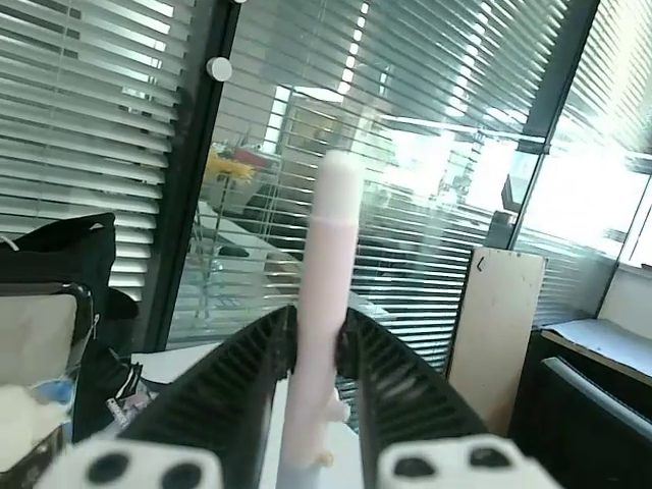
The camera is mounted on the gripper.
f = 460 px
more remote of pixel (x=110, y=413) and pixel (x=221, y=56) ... pixel (x=221, y=56)
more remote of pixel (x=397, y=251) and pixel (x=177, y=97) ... pixel (x=397, y=251)
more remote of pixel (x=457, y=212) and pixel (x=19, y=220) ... pixel (x=457, y=212)
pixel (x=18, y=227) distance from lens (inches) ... 22
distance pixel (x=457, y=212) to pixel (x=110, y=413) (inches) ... 31
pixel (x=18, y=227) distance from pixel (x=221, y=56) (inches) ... 13
